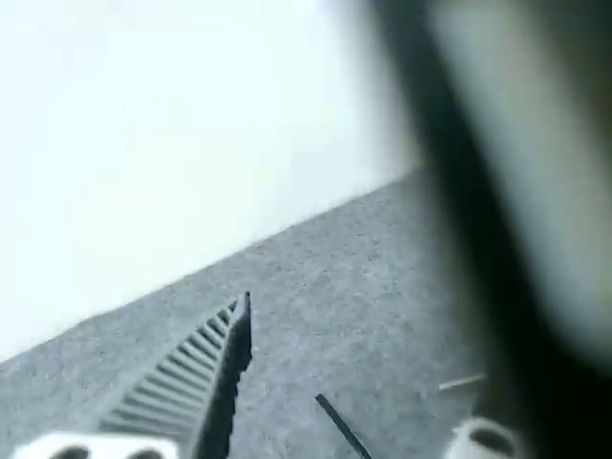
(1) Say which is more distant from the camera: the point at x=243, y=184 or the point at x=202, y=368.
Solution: the point at x=243, y=184
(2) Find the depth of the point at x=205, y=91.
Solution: roughly 348 mm
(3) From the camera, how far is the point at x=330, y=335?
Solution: roughly 292 mm
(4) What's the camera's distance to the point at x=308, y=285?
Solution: roughly 321 mm
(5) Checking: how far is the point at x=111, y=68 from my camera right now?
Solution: roughly 318 mm
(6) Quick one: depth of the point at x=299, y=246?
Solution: roughly 346 mm
